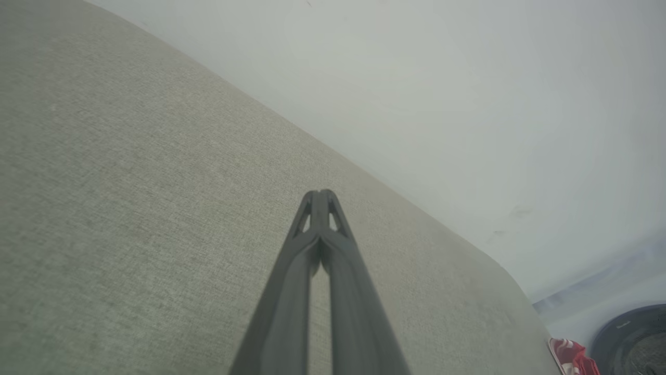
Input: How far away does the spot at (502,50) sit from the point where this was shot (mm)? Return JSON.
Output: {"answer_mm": 548}
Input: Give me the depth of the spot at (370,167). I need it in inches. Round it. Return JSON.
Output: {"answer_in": 28}
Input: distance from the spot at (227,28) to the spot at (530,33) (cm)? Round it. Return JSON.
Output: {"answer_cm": 64}
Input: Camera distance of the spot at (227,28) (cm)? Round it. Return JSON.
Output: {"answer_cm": 53}
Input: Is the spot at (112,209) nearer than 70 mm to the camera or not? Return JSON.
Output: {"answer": false}
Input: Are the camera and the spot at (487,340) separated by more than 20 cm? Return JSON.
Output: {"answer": true}
